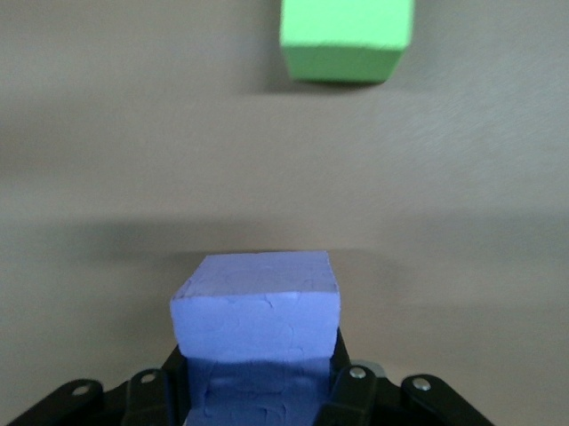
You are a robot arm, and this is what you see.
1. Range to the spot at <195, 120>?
22.5 cm
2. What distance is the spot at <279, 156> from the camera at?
22.4 cm
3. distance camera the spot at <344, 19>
14.5 cm
